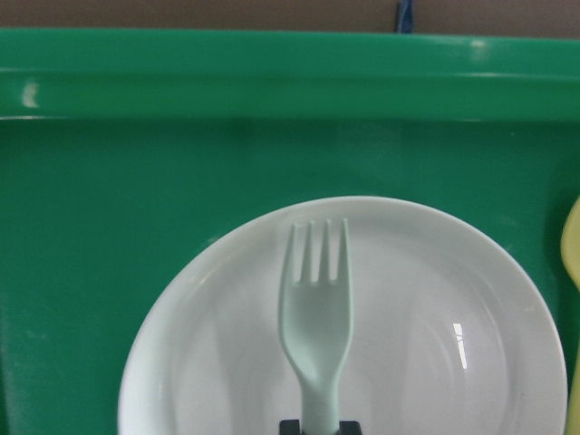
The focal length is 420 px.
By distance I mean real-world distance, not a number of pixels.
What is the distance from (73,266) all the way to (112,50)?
96 mm

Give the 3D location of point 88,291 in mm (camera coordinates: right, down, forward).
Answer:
(-91, 33, 190)

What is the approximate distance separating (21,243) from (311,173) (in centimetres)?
13.3

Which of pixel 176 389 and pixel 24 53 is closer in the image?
pixel 24 53

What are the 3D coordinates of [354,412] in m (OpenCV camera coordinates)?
(0.031, 0.092, 0.199)

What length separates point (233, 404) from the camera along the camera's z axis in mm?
194

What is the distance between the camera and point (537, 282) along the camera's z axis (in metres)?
0.207

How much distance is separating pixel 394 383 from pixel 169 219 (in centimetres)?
13.0

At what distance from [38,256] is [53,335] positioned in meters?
0.037

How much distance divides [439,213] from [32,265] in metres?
0.180

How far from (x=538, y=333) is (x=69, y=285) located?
0.216 meters

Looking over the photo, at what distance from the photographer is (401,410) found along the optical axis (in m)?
0.200

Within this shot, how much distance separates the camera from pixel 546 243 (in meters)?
0.205

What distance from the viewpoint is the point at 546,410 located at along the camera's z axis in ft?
0.643

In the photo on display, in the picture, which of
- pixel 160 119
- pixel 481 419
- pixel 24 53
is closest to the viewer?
pixel 24 53

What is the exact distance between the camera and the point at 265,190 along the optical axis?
0.192 meters

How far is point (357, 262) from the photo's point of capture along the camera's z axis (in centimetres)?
19.2

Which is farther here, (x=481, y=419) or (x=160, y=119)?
(x=481, y=419)

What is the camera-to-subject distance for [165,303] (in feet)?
0.601

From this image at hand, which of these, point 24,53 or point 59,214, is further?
point 59,214

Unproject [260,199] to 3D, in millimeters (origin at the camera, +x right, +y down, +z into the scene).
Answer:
(-13, -9, 192)

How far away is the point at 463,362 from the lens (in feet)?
0.660

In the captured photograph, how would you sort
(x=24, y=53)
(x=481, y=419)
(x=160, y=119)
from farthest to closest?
(x=481, y=419) > (x=160, y=119) > (x=24, y=53)
